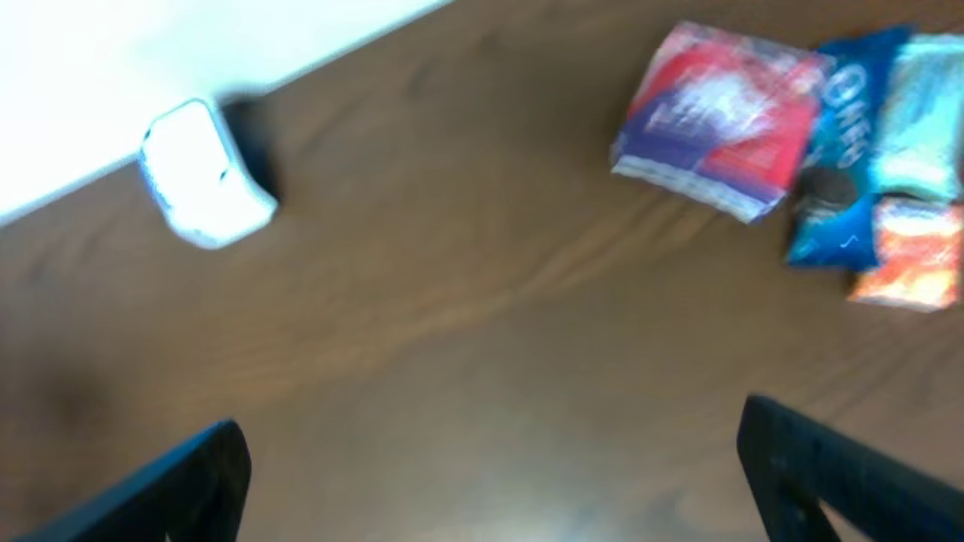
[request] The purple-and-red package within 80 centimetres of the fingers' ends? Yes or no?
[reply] yes
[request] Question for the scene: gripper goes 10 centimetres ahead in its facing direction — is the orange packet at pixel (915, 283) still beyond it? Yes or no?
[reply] yes
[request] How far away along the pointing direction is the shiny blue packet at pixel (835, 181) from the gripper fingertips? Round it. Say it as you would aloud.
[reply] thirty centimetres
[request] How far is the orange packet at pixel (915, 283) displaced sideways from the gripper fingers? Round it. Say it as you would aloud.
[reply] thirty-two centimetres to the right
